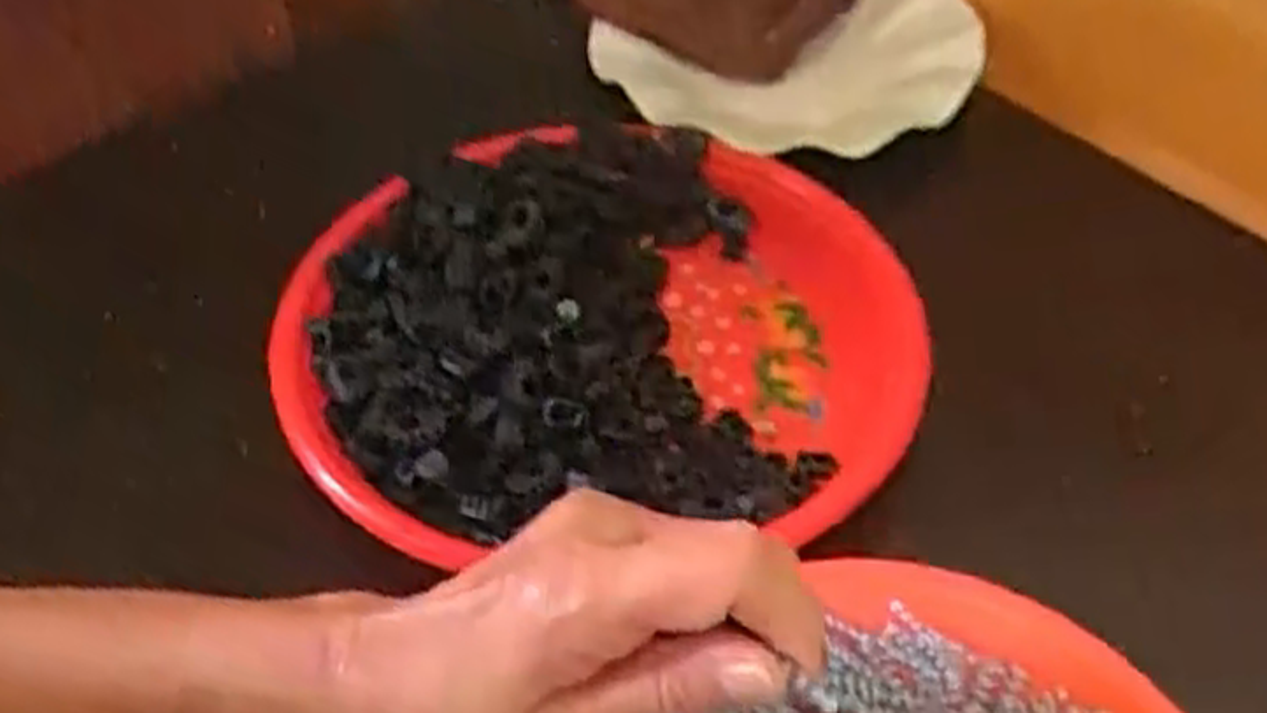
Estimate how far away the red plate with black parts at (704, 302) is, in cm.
52.7
